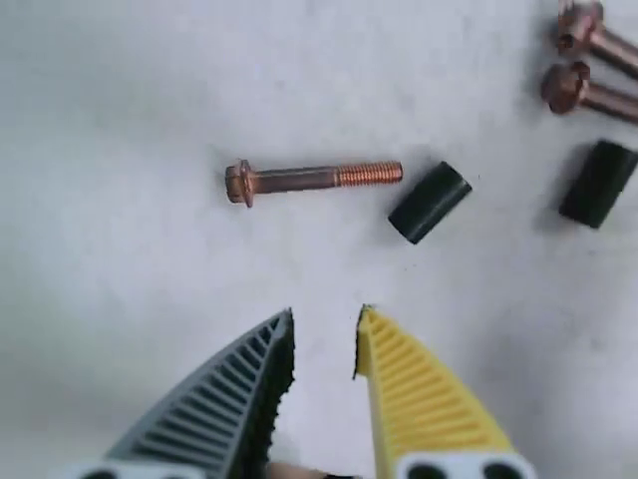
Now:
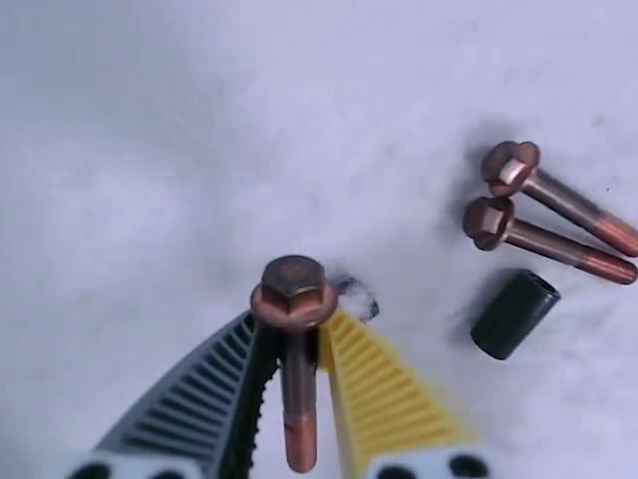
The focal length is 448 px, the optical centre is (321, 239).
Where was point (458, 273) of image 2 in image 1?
[540, 149]
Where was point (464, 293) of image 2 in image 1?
[548, 170]
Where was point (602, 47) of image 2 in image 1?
out of view
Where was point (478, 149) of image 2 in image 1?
[545, 15]
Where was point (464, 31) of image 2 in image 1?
out of view
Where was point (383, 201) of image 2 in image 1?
[460, 82]
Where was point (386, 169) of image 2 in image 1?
[460, 49]
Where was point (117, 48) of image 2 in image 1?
out of view
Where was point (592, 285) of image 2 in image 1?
out of view
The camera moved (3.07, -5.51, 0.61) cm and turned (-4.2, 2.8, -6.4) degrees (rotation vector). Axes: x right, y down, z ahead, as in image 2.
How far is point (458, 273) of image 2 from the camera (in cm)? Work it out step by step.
Same point in image 1: (540, 149)
Lens distortion: small
Corrected for the turn = (540, 149) rotated by (4.2, -2.8, 6.4) degrees = (527, 141)
Disparity in y = 141 − 273 = -132 px
Pixels from centre = 141 − 239 = -98 px
Depth = (focal length × move down − pixels from centre × move ahead) ÷ disparity = (448 × (-5.51) − (-98) × 0.61) ÷ (-132) = (-2468.48 − (-59.78)) ÷ (-132) = -2408.7 ÷ (-132) = 18.2 cm
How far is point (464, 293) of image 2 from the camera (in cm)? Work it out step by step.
Same point in image 1: (548, 170)
Lens distortion: small
Corrected for the turn = (548, 170) rotated by (4.2, -2.8, 6.4) degrees = (532, 162)
Disparity in y = 162 − 293 = -131 px
Pixels from centre = 162 − 239 = -77 px
Depth = (focal length × move down − pixels from centre × move ahead) ÷ disparity = (448 × (-5.51) − (-77) × 0.61) ÷ (-131) = (-2468.48 − (-46.97)) ÷ (-131) = -2421.51 ÷ (-131) = 18.5 cm
